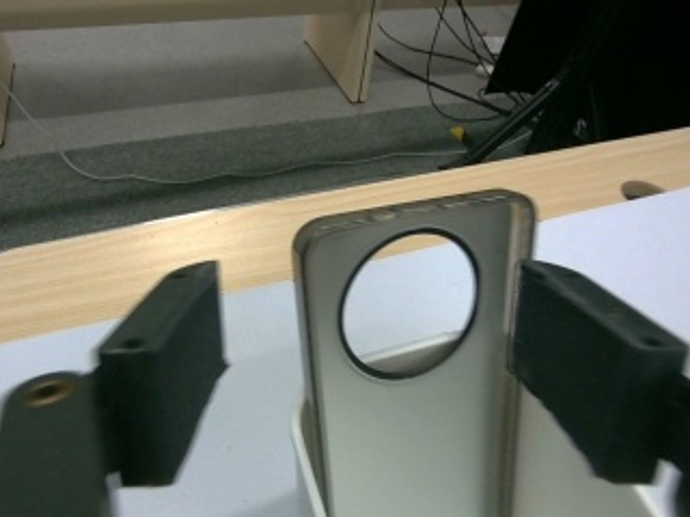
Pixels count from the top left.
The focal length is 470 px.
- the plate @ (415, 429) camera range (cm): 17
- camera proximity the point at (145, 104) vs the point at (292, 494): point at (292, 494)
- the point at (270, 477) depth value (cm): 23
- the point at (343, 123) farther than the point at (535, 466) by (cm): 145
